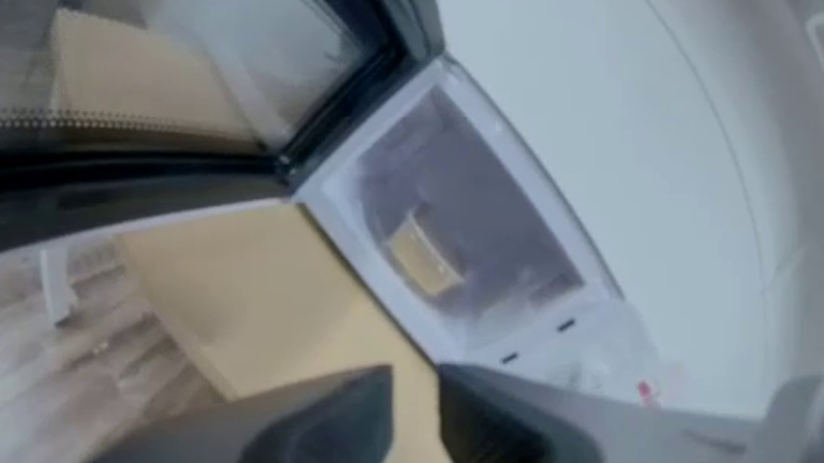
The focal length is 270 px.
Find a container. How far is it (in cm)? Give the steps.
Position in the image: (419, 255)
Edges: (397, 229), (446, 291)
Apparent span = sqrt((446 - 397)^2 + (291 - 229)^2) = 79 px
Real span: about 10.2 cm
Depth = focal length * real span / apparent span = 270 * 10.2 / 79 = 34.9 cm
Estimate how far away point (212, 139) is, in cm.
15.2
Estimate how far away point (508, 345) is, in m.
0.296
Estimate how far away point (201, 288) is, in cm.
16.2
